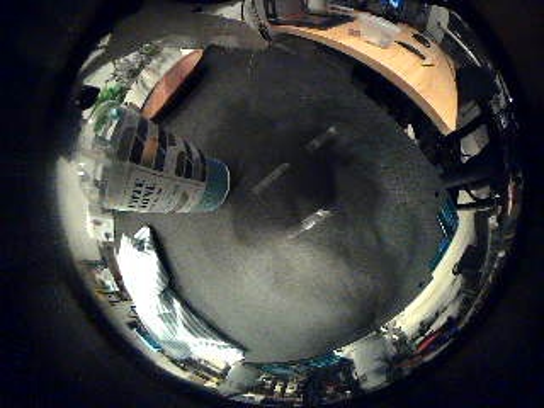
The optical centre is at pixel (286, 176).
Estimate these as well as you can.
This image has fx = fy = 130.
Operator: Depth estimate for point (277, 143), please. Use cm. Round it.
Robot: ~15 centimetres
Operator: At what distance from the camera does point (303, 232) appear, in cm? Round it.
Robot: ~12 centimetres
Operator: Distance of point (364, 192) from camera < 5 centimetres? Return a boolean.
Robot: false
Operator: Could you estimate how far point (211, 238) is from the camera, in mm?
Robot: ~136 millimetres
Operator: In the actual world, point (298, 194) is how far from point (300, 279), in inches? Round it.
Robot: ~4 inches
